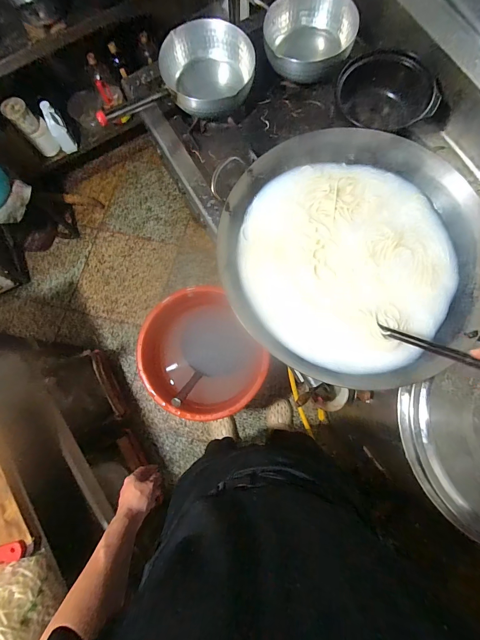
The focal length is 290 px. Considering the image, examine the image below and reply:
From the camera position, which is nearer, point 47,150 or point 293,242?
point 293,242

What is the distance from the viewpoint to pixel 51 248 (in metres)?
1.537

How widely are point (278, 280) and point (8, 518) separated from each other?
794 millimetres

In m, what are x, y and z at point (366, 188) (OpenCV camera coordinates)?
(0.278, -0.288, 0.647)

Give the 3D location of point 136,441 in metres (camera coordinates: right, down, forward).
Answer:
(-0.466, 0.547, 1.329)

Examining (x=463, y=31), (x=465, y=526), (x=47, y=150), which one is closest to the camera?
(x=465, y=526)

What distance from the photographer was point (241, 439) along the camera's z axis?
136.5 cm

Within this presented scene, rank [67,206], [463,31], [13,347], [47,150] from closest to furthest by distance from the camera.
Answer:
[463,31] → [13,347] → [47,150] → [67,206]

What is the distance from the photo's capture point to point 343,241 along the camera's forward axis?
0.615 meters

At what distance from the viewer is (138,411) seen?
1.397 metres

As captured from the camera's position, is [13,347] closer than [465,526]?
No

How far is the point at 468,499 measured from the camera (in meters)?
0.602

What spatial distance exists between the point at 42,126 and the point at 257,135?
3.662 ft

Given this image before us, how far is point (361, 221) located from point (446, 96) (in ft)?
1.481

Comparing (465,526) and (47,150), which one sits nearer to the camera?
(465,526)

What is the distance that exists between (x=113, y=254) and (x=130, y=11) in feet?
3.314

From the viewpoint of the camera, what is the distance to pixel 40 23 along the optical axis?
41.96 inches

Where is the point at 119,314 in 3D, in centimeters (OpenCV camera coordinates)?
(-60.5, -2.8, 148.4)

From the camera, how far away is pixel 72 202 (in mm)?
1553

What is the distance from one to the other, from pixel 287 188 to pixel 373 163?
0.684ft

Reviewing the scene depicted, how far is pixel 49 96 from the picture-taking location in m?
1.273

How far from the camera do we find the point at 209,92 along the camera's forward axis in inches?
34.01

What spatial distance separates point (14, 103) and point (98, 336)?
1020mm
